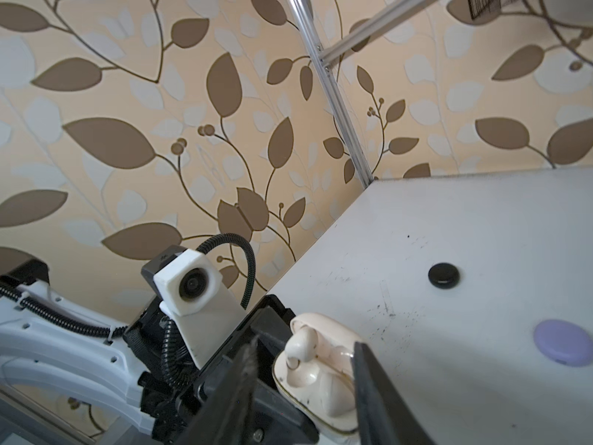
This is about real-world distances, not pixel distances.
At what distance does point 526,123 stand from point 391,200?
13.13 inches

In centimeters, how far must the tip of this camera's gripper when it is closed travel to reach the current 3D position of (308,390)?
4.8

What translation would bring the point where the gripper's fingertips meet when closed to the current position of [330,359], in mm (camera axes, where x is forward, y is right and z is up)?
(41, 17, -21)

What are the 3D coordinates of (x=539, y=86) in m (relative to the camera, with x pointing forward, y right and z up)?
(0.473, 0.484, 0.253)

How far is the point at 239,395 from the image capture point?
3.26 inches

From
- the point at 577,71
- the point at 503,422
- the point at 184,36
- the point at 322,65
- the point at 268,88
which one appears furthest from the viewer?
the point at 322,65

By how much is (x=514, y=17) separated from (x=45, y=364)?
34.58 inches

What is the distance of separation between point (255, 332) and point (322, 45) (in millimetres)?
846

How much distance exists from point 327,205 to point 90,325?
699mm

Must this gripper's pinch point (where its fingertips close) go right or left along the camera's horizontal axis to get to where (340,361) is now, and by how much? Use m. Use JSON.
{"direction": "right", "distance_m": 0.021}

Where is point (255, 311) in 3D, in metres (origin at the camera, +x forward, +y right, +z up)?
(0.226, -0.036, -0.074)

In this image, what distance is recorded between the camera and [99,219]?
538mm

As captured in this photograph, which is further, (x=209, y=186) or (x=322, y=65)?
(x=322, y=65)

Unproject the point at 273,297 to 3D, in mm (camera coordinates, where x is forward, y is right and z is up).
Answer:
(234, -20, -65)

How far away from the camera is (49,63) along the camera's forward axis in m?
0.477

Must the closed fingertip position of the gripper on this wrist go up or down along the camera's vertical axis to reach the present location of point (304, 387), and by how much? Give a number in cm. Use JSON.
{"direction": "down", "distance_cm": 3.2}

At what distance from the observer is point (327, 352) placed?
5.37 inches

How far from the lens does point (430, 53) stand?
57.5 centimetres

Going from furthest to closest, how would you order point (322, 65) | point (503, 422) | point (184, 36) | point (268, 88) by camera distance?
point (322, 65) > point (268, 88) > point (184, 36) > point (503, 422)

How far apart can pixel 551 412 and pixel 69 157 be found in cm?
81.4

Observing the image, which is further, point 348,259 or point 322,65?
point 322,65

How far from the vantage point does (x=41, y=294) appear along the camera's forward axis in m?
0.296

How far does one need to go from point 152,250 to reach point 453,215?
69.8cm

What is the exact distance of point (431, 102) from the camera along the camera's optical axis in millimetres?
635

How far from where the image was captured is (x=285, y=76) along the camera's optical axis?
2.457 ft

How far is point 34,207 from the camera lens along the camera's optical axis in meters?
0.485

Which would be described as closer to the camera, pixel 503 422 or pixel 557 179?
pixel 503 422
